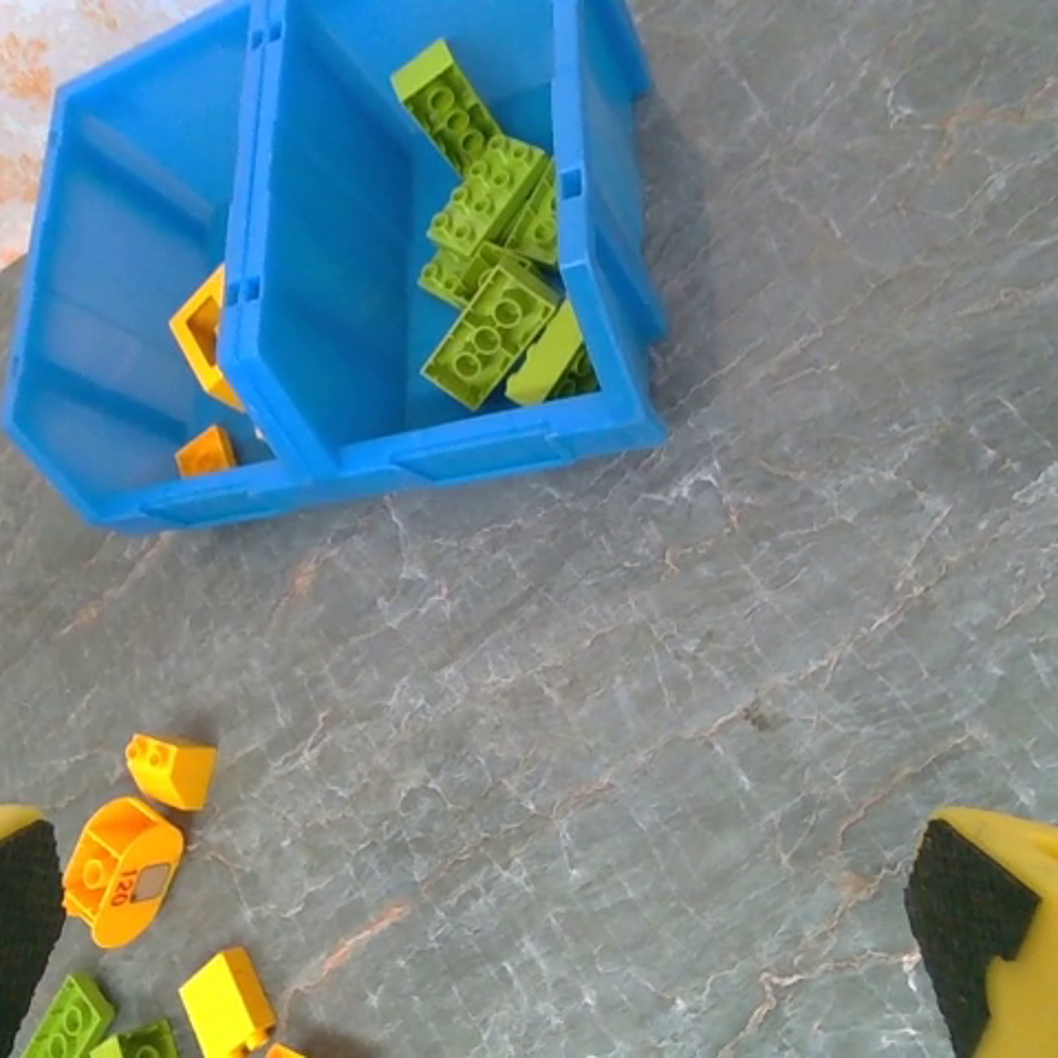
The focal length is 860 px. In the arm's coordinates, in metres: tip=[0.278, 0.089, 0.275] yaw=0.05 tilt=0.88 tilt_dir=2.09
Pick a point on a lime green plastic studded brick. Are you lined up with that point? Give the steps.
Lime green plastic studded brick: at (435, 89)
Spot straight below the gripper: (829, 806)
Error right in the picture: about -0.129 m
Error up in the picture: about 0.325 m
Picture right, in the arm's axes = (cos(yaw), sin(yaw)) = (cos(0.05), sin(0.05)) = (0.999, 0.050)
Picture up, in the arm's axes = (-sin(yaw), cos(yaw)) = (-0.050, 0.999)
Move = error right * picture right + error up * picture up = -0.129 * (0.999, 0.050) + 0.325 * (-0.050, 0.999) = (-0.145, 0.318) m
Goal = tip + move = (0.278, 0.089) + (-0.145, 0.318) = (0.133, 0.407) m
Length of the move = sqrt((-0.145)^2 + 0.318^2) = 0.349 m
Lined up (within 0.02 m)? 0.349 >= 0.02, so no
